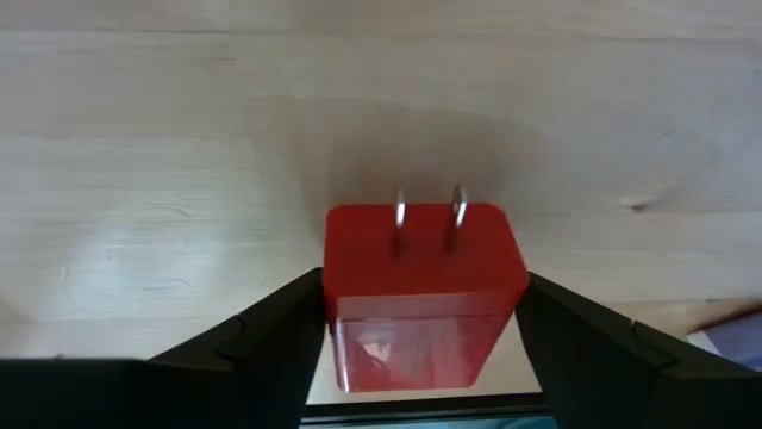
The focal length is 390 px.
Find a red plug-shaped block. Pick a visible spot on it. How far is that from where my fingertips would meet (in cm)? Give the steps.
Where the fingertips would meet: pixel (420, 285), depth: about 11.0 cm
Red plug-shaped block: pixel (426, 278), depth: about 8.7 cm
Ahead = object depth - fingertip depth = 8.7 - 11.0 = -2.3 cm
Right of the fingertips: about -0.1 cm
Down from the fingertips: about -0.6 cm
Straight-line distance = sqrt(ahead^2 + right^2 + down^2) = sqrt((-2.3)^2 + (-0.1)^2 + (-0.6)^2) = 2.4 cm
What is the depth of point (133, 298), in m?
0.129
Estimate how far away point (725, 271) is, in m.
0.145
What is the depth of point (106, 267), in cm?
11.6
